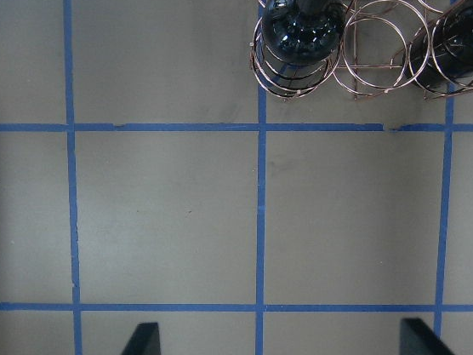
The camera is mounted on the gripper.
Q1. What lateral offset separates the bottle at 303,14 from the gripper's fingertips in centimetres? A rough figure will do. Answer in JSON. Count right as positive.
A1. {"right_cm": 3}

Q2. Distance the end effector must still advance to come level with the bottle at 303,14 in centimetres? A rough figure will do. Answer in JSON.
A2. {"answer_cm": 17}

